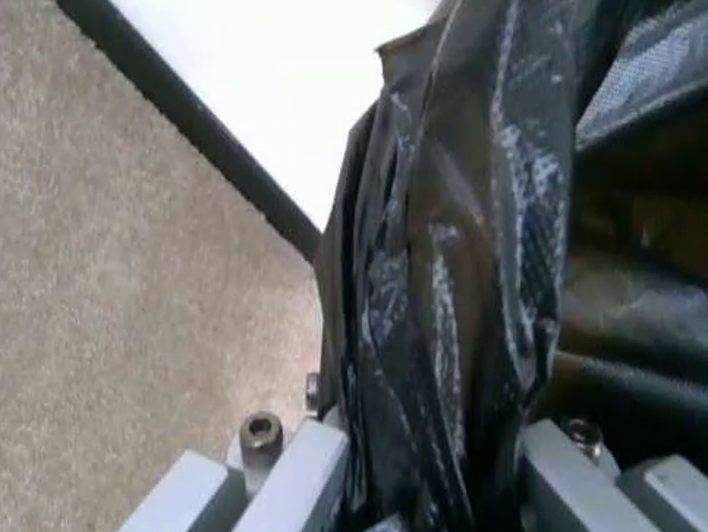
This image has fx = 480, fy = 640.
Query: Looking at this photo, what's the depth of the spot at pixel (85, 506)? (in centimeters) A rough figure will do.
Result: It's roughly 44 centimeters from the lens.
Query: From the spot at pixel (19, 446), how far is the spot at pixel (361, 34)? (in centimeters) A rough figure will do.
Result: Approximately 42 centimeters.
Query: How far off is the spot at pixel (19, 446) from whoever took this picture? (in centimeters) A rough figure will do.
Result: Estimated at 41 centimeters.
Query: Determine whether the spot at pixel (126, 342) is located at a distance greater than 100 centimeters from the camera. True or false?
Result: False
